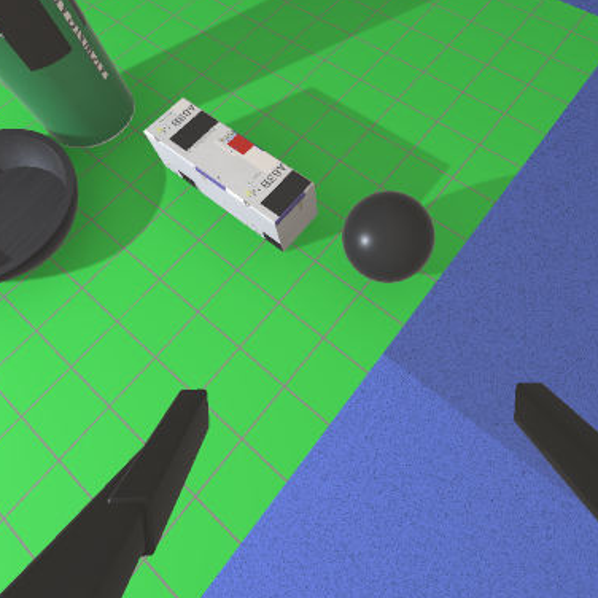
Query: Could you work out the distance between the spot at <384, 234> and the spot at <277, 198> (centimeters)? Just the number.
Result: 5.4
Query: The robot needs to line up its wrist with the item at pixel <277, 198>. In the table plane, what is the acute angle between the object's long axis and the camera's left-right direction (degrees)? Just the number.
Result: 40
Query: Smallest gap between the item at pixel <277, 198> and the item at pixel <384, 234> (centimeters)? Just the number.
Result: 2.1
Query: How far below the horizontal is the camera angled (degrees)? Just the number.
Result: 71
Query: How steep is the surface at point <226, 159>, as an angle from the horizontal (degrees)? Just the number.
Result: 0
